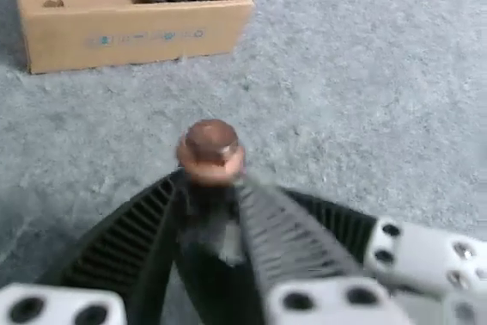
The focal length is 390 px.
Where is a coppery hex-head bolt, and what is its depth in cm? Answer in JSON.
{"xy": [209, 152], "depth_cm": 11.9}
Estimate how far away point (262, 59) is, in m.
0.318
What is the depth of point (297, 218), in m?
0.101
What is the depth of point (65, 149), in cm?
23.4
